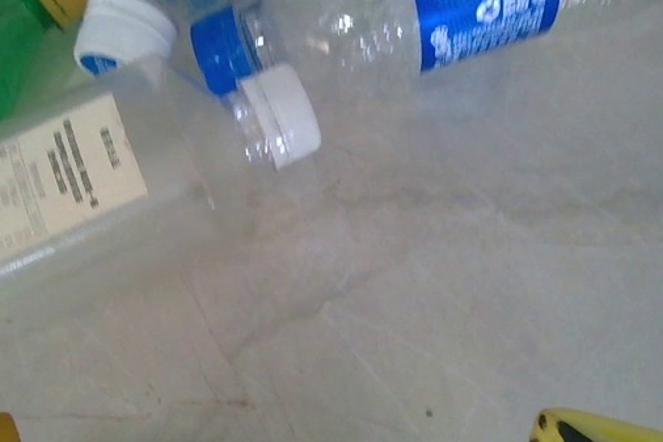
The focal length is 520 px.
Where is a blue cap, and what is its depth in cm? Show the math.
Location: (223, 55)
Opposite edges: (198, 62), (243, 44)
Span in the image = sqrt((243 - 198)^2 + (62 - 44)^2) = 48 px
Physical span: about 1.6 cm
Depth = focal length * physical span / span in the image = 520 * 1.6 / 48 = 17.3 cm
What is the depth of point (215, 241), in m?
0.196
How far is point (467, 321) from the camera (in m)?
0.180
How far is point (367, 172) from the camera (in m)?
0.193
